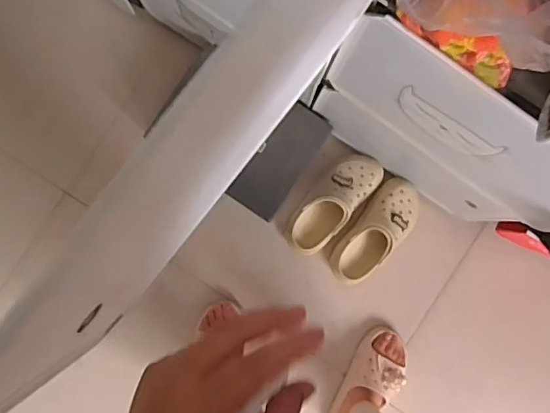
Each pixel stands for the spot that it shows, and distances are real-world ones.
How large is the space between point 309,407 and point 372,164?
546 millimetres

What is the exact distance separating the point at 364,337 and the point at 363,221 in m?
0.25

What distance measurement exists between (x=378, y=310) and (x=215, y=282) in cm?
36.5

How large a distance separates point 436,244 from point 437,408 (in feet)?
1.20

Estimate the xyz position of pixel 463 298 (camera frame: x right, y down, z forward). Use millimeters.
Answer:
(413, 202, 1140)

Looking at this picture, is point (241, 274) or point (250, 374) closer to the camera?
point (250, 374)

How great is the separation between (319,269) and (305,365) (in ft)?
0.72

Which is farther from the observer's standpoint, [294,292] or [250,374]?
[294,292]

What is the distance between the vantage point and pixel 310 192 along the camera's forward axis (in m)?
1.12

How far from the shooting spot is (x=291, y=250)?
44.86 inches

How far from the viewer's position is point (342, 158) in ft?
3.69

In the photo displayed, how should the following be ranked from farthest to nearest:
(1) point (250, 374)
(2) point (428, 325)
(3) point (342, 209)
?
1. (2) point (428, 325)
2. (3) point (342, 209)
3. (1) point (250, 374)

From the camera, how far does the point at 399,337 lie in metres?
1.12

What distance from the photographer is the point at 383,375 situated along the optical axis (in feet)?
3.49

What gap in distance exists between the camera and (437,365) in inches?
45.69

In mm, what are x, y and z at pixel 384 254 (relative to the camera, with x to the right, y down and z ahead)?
(226, 98, 1069)

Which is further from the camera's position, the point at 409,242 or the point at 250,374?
the point at 409,242

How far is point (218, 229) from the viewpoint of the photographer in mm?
1143

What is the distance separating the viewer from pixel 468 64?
488 millimetres

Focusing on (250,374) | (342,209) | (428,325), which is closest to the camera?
(250,374)

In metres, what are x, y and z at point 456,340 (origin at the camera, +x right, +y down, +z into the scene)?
(0.400, 0.295, 1.148)

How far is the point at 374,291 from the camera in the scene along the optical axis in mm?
1148

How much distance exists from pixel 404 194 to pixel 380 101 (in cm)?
39.2
